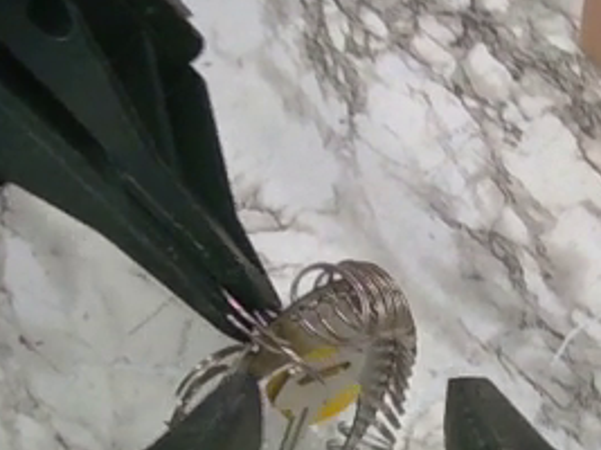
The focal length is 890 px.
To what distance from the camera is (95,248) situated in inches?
19.69

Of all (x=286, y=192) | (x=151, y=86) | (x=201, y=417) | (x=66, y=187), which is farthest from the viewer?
(x=286, y=192)

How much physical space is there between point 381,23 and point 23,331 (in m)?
0.27

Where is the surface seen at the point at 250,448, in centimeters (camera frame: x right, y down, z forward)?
(-0.7, 3.3, 13.1)

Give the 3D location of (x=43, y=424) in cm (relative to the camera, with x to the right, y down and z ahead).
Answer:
(-13.1, 10.3, 46.3)

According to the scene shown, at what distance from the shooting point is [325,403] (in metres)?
0.24

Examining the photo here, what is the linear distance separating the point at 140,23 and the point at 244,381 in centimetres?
12.4

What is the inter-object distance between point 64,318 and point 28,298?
1.00 inches

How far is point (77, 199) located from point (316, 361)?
6.8 cm

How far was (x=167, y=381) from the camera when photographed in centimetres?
45.9

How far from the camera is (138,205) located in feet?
0.66

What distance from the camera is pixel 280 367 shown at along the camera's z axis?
21.2 centimetres

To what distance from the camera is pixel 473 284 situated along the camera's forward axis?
448 mm

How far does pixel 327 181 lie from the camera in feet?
1.61

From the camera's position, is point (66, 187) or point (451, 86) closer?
point (66, 187)

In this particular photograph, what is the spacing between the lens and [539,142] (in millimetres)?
474

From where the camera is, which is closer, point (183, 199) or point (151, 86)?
point (183, 199)
